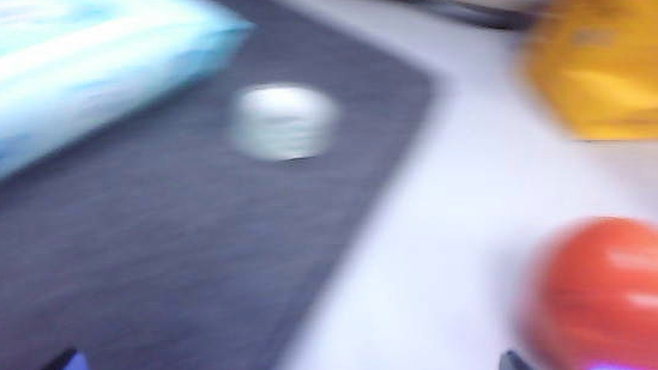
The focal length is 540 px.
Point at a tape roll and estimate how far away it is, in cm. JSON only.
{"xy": [284, 119], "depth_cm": 28.1}
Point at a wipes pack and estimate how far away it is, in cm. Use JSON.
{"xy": [68, 54], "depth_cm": 23.8}
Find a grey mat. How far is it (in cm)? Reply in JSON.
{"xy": [188, 247], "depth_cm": 22.6}
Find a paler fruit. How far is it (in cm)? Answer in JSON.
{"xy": [620, 302], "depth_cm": 21.4}
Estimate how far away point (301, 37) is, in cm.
38.2
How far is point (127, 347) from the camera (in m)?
0.19
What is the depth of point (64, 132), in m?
0.24
